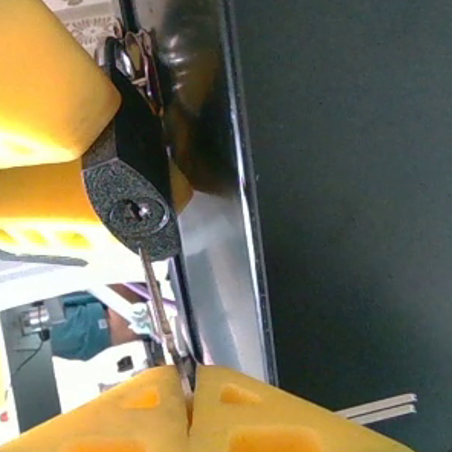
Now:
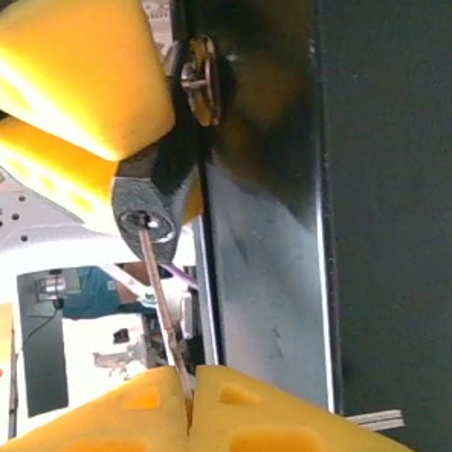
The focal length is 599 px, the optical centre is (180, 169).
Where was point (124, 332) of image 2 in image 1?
[127, 359]
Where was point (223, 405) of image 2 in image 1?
on the gripper
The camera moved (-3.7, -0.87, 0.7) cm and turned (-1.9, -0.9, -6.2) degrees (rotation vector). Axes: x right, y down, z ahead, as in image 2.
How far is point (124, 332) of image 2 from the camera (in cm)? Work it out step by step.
Same point in image 1: (127, 359)
Lens distortion: small
Corrected for the turn = (127, 359) rotated by (1.9, 0.9, 6.2) degrees = (118, 331)
Disparity in x = 118 - 124 = -6 px, too small to triangulate
Depth ≈ 358.3 cm
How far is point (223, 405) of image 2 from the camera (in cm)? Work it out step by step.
Same point in image 1: it moves with the camera, so can't triangulate
Depth ≈ 7.7 cm
